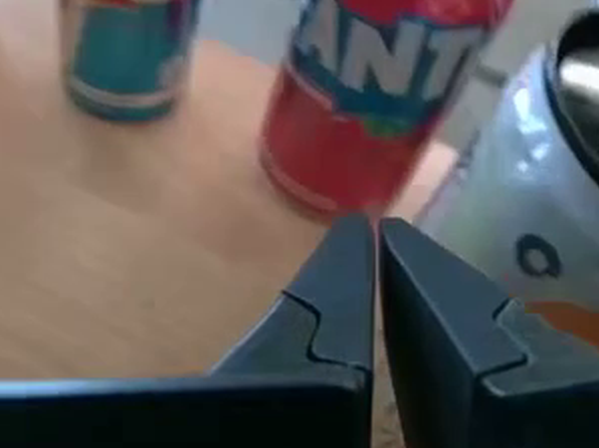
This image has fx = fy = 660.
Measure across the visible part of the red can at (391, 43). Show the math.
Physical size ≈ 5.3 cm
Endpoints: (301, 19), (467, 65)
Size in pixels = √((467 - 301)² + (65 - 19)²) = 172 px
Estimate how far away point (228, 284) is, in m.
0.232
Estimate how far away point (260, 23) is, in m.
1.758
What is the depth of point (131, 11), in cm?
21.8
